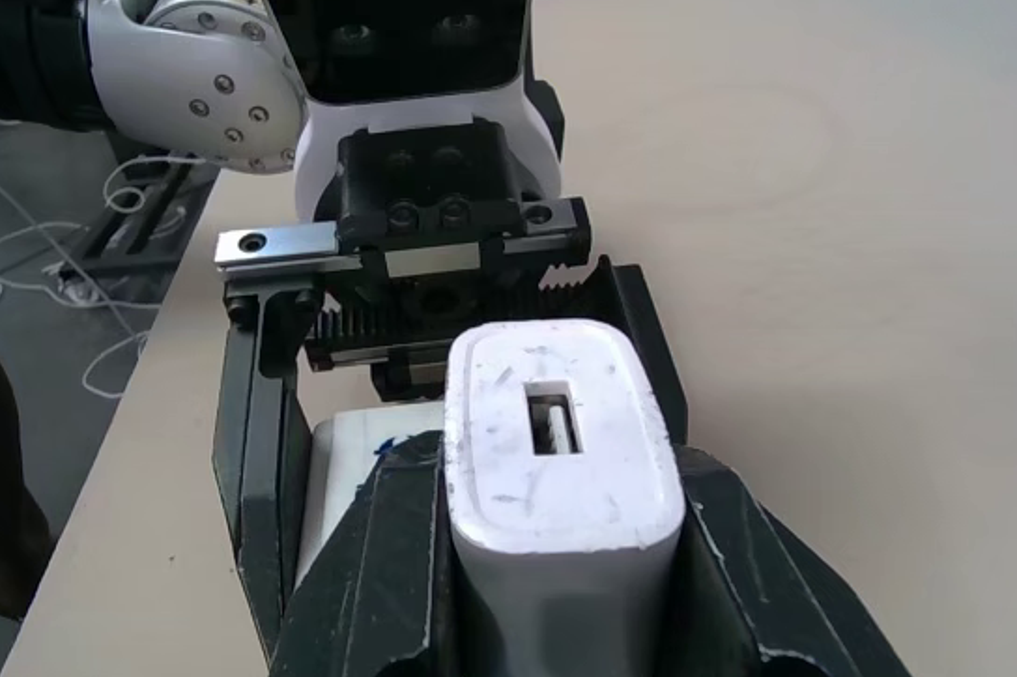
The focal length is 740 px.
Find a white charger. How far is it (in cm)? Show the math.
Pixel: (567, 500)
Edge pixels: (461, 560), (673, 544)
Apparent size = √((673 − 461)² + (560 − 544)²) = 213 px
Physical size ≈ 2.0 cm
Distance = focal length × physical size / apparent size = 740 × 2.0 / 213 = 6.9 cm
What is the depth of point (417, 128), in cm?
14.8
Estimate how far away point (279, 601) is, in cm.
11.0
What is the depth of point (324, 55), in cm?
12.9
